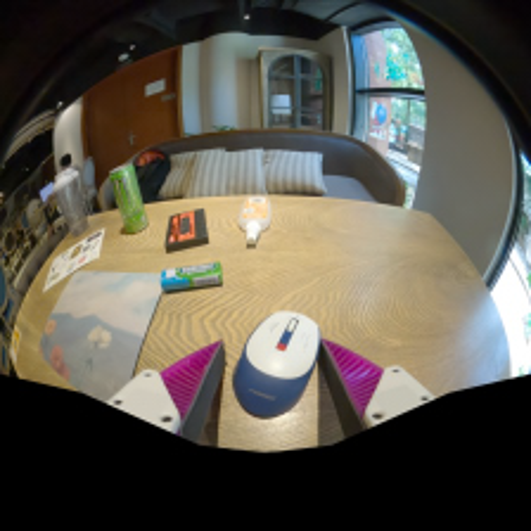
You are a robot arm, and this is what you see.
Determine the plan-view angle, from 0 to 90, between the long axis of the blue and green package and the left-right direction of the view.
8 degrees
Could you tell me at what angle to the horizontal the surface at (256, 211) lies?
4 degrees
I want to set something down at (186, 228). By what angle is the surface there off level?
1 degree
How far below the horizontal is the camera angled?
41 degrees
